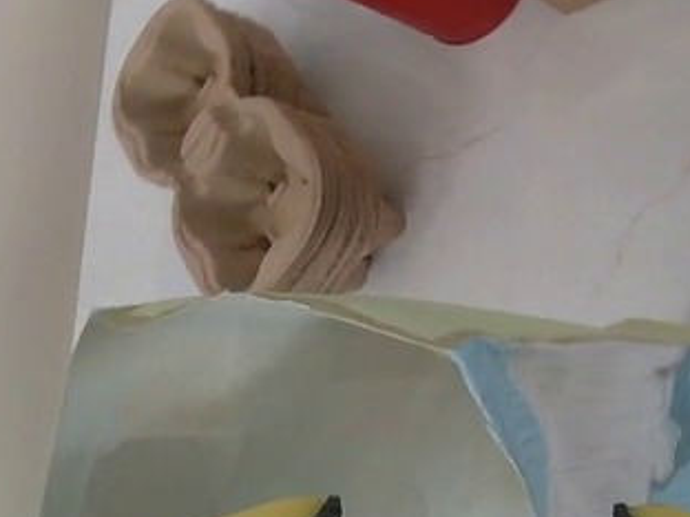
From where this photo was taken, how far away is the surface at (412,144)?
approx. 51.3 centimeters
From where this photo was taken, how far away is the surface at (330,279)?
approx. 47.3 centimeters
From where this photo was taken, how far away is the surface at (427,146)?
approx. 50.3 centimeters
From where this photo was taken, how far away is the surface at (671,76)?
approx. 38.7 centimeters
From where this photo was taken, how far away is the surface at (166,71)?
approx. 57.2 centimeters
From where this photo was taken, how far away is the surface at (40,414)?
approx. 87.2 centimeters
